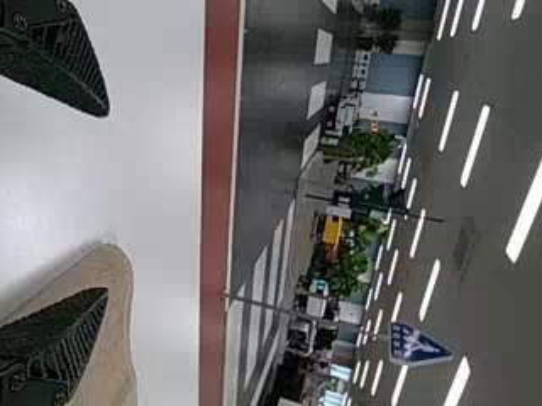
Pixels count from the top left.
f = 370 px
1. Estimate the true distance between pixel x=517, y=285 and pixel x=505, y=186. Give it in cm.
129
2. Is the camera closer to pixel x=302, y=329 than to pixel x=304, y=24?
no
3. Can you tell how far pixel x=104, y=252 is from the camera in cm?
33
